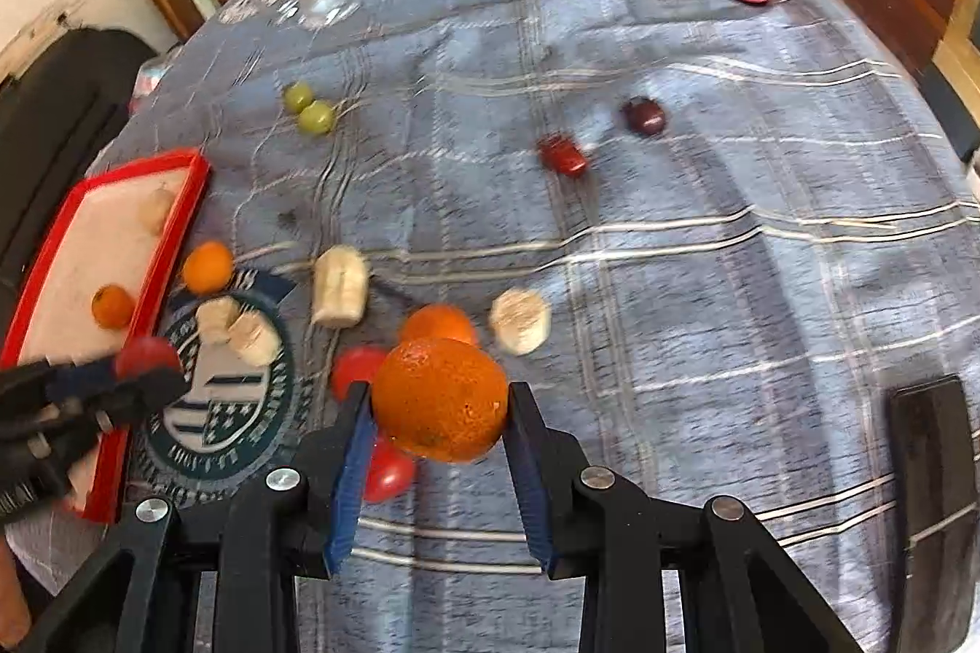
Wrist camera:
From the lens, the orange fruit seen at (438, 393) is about 10.1 centimetres away.
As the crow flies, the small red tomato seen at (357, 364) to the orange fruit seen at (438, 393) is 10.5 centimetres.
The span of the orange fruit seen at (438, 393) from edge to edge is 3.3 centimetres.
